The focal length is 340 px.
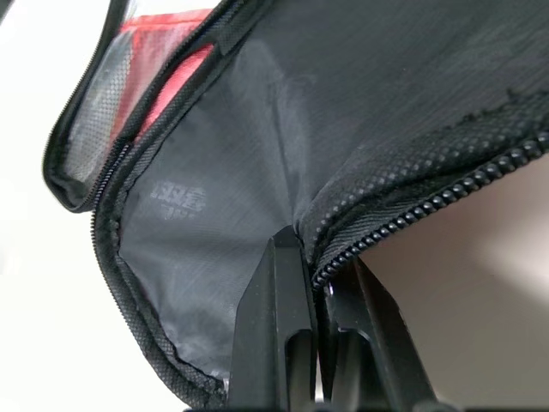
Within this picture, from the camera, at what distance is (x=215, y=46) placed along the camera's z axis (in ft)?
0.44

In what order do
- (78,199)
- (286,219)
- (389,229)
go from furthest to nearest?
(78,199), (286,219), (389,229)

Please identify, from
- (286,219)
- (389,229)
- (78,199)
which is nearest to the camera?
(389,229)

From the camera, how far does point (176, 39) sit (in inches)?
6.08

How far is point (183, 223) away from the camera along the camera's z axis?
0.12 metres

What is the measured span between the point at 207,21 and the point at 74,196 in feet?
0.36

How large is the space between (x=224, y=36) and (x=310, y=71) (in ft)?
0.16

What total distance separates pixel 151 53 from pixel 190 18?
2.8 cm

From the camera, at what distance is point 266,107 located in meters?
0.12

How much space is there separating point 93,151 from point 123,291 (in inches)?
3.23

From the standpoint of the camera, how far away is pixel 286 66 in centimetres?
11.3

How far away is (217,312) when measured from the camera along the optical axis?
0.340 feet

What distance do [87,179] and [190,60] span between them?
81mm

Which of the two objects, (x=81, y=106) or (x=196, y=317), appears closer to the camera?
(x=196, y=317)

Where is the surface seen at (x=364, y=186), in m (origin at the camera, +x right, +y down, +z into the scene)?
(0.019, -0.004, 0.067)

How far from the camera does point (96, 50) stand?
0.20 m

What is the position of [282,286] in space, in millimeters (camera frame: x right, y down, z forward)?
(2, 16, 67)

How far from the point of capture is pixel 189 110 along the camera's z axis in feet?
0.46

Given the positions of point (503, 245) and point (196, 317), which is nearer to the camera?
point (503, 245)

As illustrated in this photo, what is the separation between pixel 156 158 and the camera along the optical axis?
0.14 m

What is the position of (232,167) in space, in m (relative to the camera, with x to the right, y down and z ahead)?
(-0.013, -0.013, 0.119)
